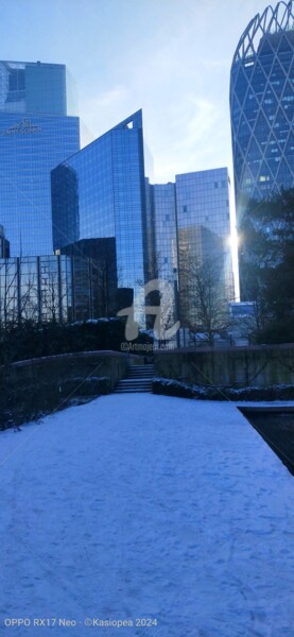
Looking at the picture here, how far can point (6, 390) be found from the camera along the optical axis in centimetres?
1096

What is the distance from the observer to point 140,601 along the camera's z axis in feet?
10.7

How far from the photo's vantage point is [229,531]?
448 centimetres

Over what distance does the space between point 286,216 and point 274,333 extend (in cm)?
580

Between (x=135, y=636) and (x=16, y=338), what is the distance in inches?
436

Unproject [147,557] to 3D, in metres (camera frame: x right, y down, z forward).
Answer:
(0.00, 2.03, 3.97)

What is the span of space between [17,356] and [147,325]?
32.3 meters

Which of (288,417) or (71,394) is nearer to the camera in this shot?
(288,417)

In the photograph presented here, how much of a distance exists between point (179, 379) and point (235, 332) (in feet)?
88.2

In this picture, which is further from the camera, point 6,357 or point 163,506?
point 6,357

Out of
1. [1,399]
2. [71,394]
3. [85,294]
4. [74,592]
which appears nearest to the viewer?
[74,592]

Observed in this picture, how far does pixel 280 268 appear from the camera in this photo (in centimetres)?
1962

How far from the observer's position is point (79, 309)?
44438 millimetres

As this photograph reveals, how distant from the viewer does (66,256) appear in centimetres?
6112

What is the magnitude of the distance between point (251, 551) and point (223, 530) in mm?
511

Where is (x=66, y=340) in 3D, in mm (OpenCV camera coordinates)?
(-3028, 817, 17609)

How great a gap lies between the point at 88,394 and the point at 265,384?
20.5 ft

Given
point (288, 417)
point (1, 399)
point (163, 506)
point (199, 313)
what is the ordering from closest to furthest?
point (163, 506)
point (1, 399)
point (288, 417)
point (199, 313)

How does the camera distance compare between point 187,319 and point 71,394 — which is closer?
point 71,394

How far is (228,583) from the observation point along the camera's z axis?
137 inches

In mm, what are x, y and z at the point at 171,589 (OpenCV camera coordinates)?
(178, 1977, 3420)

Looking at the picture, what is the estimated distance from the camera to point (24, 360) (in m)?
13.3

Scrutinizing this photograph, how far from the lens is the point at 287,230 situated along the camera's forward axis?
20.9 m
